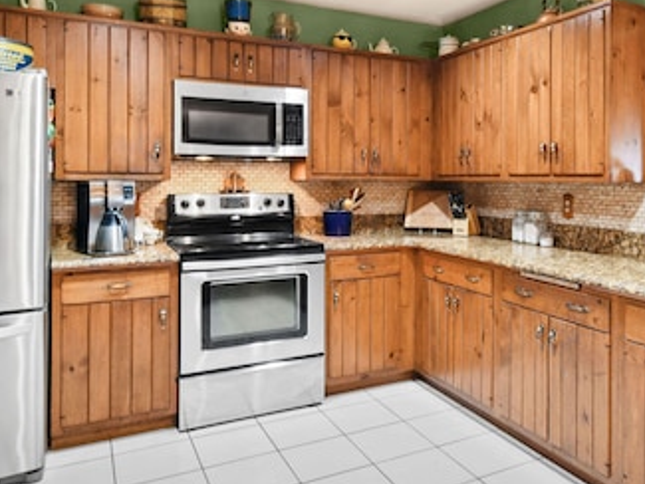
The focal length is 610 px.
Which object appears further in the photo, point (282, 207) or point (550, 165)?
point (282, 207)

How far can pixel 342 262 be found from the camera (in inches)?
149

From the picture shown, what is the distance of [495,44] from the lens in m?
3.64

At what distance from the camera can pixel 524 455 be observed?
2884 mm

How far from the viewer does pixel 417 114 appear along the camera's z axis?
435 centimetres

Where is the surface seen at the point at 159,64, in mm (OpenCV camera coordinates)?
(-918, -1035, 3697)

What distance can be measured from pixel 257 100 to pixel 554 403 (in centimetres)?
250

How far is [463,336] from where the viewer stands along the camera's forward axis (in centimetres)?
345

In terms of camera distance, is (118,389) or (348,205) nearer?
(118,389)

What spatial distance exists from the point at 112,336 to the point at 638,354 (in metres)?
2.51

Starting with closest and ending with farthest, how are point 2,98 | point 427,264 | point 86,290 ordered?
point 2,98
point 86,290
point 427,264

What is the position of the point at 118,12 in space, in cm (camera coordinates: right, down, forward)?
(-113, -130, 363)

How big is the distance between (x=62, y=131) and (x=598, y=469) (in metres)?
3.16

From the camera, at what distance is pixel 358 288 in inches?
151

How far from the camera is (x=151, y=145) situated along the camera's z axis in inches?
146

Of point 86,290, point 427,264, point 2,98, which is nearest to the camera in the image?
point 2,98

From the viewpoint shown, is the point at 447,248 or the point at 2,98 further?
the point at 447,248

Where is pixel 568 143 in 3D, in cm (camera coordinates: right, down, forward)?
(131, -52, 307)

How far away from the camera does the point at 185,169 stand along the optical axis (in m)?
4.06

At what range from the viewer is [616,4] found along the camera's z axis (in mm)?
2767

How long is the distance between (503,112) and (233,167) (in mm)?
1809

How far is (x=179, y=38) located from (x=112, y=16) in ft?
1.20

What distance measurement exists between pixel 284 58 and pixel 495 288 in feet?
6.60
